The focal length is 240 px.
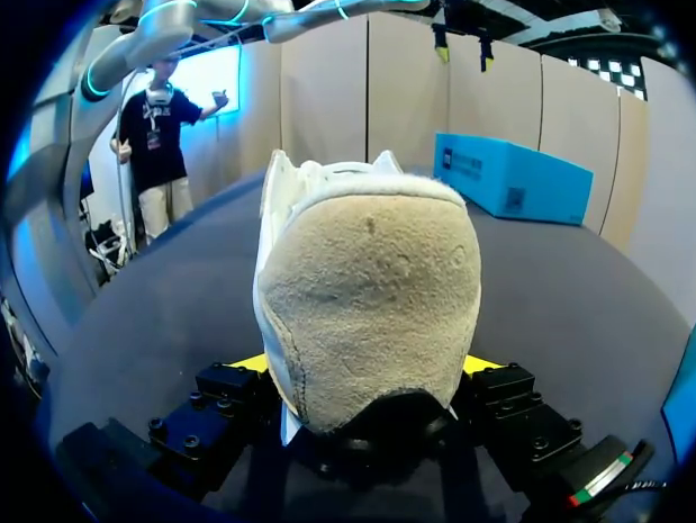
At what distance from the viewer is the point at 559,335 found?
13.3 cm

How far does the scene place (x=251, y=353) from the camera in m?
0.147

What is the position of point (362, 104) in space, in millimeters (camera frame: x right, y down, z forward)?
(81, -1118, 1412)

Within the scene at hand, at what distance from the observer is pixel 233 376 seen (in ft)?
0.248

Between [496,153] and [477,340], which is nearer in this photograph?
[477,340]

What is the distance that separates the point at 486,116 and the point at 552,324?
1.902 meters

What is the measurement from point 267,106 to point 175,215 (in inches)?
44.30

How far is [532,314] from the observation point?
160 mm

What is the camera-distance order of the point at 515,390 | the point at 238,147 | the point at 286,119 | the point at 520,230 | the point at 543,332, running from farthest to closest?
the point at 238,147, the point at 286,119, the point at 520,230, the point at 543,332, the point at 515,390

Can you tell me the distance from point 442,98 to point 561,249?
1.666 metres

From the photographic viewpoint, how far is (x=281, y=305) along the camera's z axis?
5.7 centimetres

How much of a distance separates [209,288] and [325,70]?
1.819m

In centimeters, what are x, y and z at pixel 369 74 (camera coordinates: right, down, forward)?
(11.9, -132.1, 128.7)

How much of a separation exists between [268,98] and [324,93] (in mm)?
500

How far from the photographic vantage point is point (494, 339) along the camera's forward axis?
0.146 meters

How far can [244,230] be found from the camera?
336 millimetres

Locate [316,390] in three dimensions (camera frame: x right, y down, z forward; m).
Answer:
(-0.009, 0.036, 0.059)

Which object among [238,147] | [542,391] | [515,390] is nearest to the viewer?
[515,390]

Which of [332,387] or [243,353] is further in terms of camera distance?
[243,353]

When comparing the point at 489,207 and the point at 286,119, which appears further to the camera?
the point at 286,119

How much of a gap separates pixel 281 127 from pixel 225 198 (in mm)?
1501

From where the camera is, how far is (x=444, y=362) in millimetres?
60

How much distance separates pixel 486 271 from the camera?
0.221 m
